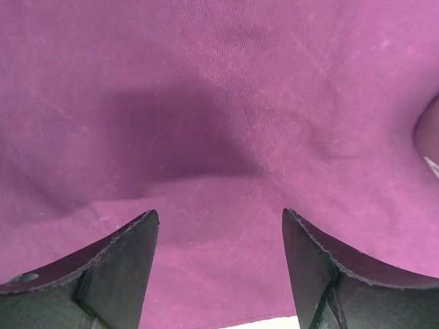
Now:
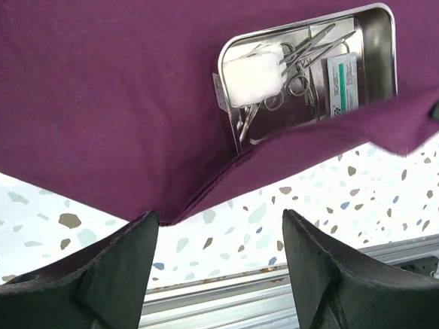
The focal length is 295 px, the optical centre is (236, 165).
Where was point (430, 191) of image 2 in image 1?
out of view
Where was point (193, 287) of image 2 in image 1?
out of view
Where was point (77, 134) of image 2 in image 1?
hidden
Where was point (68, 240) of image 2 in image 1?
out of view
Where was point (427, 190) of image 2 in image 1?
out of view
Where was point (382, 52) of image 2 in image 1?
out of view
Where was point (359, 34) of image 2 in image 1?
out of view
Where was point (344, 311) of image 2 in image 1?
on the gripper
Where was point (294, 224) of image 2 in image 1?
on the gripper
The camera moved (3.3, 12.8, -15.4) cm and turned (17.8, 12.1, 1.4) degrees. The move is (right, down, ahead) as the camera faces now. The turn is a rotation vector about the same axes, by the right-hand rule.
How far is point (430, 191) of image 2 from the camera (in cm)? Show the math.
In image 1: out of view, so can't triangulate
Estimated depth ~ 55.5 cm
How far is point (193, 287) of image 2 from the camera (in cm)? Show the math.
In image 1: out of view, so can't triangulate
Estimated depth ~ 38.4 cm
